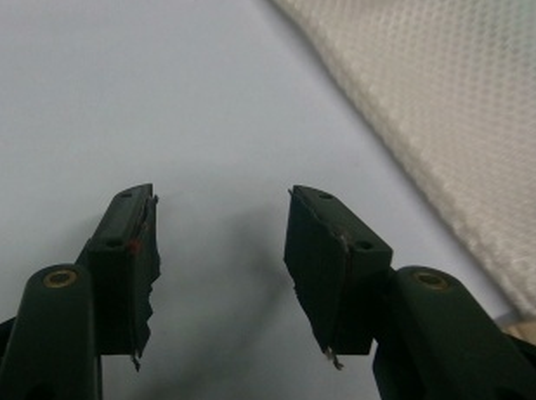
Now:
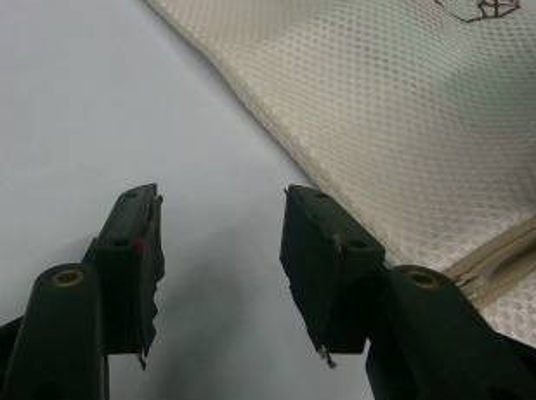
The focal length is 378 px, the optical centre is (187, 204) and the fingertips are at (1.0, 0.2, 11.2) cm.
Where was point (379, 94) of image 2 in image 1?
[501, 81]
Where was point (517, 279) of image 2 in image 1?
out of view
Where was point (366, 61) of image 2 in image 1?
[491, 41]
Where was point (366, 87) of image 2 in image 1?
[486, 72]
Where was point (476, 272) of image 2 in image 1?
out of view
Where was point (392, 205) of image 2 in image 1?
[504, 211]
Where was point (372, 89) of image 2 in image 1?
[493, 74]
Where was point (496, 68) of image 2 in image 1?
out of view
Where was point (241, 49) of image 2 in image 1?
[341, 17]
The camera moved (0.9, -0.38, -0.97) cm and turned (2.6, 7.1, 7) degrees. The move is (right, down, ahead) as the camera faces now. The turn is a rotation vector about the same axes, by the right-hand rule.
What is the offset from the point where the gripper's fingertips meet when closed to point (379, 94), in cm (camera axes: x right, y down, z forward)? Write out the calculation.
Same point in image 1: (501, 81)
Lens distortion: small
With the camera's turn undone = (501, 81) rotated by (-2.6, -7.1, -7) degrees = (411, 78)
Disparity in x = 411 - 379 = 32 px
Pixels from centre = 411 - 187 = 224 px
Depth = (focal length × move right - pixels from centre × move ahead) / disparity = (378 × 0.9 - 224 × (-0.97)) / 32 = (340.2 - (-217.28)) / 32 = 557.48 / 32 = 17.4 cm
Right of the camera = (x - centre x) × depth / focal length = (379 - 187) × 17.4 / 378 = 8.8 cm
Down from the camera = (y - centre y) × depth / focal length = (94 - 204) × 17.4 / 378 = -5.1 cm
From the fingertips = (right, down, depth) - fingertips = (8.8, -5.1, 17.4) - (1.0, 0.2, 11.2) = (7.8, -5.3, 6.2) cm
Between the fingers? no
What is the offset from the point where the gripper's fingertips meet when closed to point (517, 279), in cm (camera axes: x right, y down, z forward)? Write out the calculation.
Same point in image 1: out of view, so can't triangulate
Estimated depth ≈ 12.6 cm
Right of the camera = (x - centre x) × depth / focal length = (517 - 187) × 12.6 / 378 = 11.0 cm
Down from the camera = (y - centre y) × depth / focal length = (279 - 204) × 12.6 / 378 = 2.5 cm
From the fingertips = (right, down, depth) - fingertips = (11.0, 2.5, 12.6) - (1.0, 0.2, 11.2) = (10.0, 2.3, 1.4) cm
Between the fingers? no
